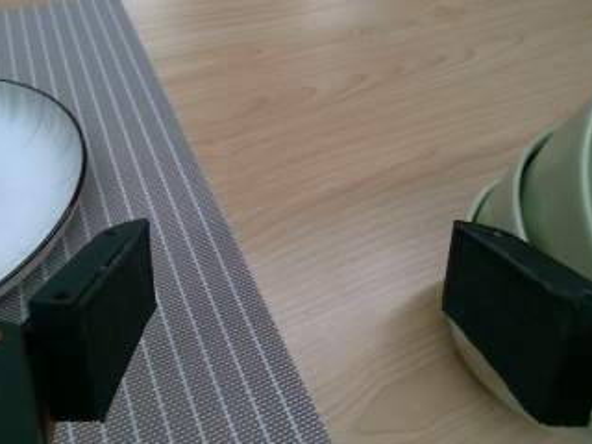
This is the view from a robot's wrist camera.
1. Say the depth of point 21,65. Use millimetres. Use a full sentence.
The distance between the camera and point 21,65 comes out to 296 millimetres.
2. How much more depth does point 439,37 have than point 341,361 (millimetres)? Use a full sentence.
The depth gap between point 341,361 and the farther point 439,37 is 189 millimetres.
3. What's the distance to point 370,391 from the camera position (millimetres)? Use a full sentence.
Along the camera's viewing axis, point 370,391 is 190 millimetres out.
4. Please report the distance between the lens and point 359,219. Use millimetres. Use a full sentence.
In this image, the depth of point 359,219 is roughly 248 millimetres.
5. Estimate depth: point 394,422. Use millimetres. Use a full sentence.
Point 394,422 is at a depth of 184 millimetres.
